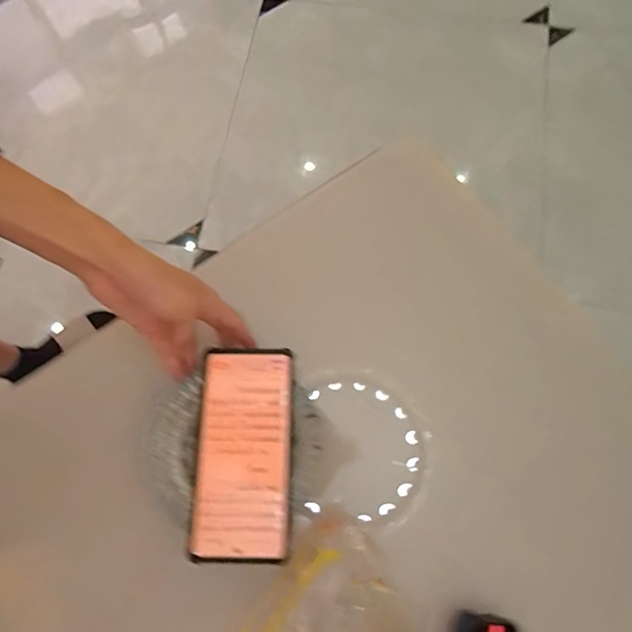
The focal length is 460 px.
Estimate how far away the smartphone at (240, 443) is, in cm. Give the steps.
Edge pixels: (244, 349), (238, 561)
Real size parallel to the image plane ≈ 17.4 cm
Size in pixels = √((244 - 238)² + (561 - 349)²) = 212 px
Distance from the camera = focal length × real size / size in pixels = 460 × 17.4 / 212 = 37.8 cm
